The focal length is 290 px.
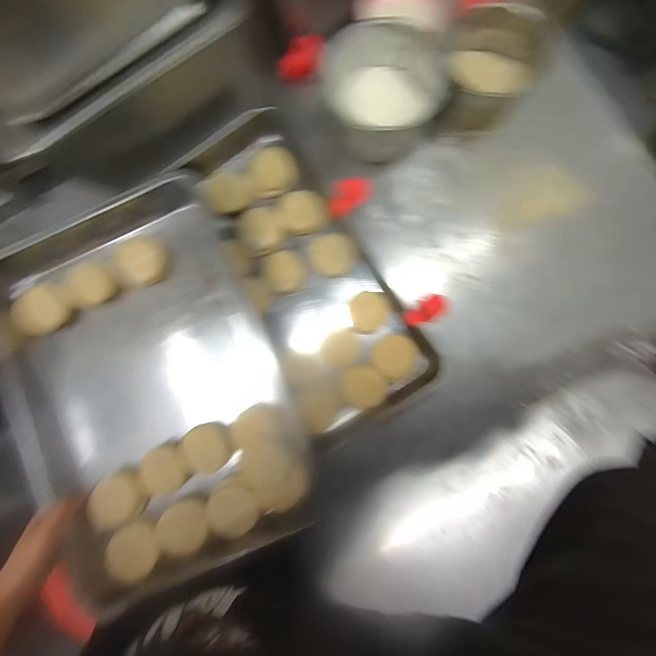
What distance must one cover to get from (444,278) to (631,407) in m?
0.321

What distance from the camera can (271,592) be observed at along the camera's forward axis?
39.9cm

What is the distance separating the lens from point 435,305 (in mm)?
381

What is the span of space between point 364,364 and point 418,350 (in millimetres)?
79

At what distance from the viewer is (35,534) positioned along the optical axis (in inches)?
13.16

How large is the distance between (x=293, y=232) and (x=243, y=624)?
0.539m

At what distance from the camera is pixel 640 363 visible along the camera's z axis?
414 millimetres

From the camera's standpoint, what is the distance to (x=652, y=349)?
42.0 centimetres

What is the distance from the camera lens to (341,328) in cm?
43.9

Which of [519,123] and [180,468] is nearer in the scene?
[180,468]

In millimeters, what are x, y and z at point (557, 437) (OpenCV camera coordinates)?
(340, 162, 427)

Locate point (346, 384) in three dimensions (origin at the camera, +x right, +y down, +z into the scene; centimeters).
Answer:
(2.8, 8.4, 42.6)

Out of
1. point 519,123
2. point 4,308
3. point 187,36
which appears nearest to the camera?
point 187,36

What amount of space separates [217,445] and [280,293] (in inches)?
8.94

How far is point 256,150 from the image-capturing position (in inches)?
17.49

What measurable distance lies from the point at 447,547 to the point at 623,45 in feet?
6.032

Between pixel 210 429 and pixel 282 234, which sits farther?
pixel 282 234

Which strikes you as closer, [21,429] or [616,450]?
[21,429]

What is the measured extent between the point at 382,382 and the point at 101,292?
17.04 inches

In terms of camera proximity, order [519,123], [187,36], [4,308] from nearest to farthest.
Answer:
[187,36] → [4,308] → [519,123]

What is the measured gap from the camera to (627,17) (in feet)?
3.438

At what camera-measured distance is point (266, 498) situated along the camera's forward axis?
373mm

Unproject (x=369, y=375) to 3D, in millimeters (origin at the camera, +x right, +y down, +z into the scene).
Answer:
(61, 70, 425)
